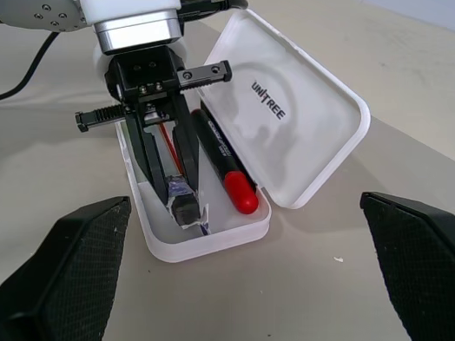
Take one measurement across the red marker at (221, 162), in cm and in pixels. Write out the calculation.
Physical span ≈ 2.0 cm
Opposite edges: (213, 167), (235, 155)
Span in the image = √((235 − 213)² + (167 − 155)²) = 25 px
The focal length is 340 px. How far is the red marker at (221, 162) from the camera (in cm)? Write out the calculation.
Depth = focal length × physical span / span in the image = 340 × 2.0 / 25 = 27.2 cm
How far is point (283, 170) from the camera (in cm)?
24.7
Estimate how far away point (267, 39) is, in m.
0.274
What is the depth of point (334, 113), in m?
0.218
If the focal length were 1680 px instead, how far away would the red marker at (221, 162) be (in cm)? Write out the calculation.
Depth = focal length × physical span / span in the image = 1680 × 2.0 / 25 = 134.4 cm
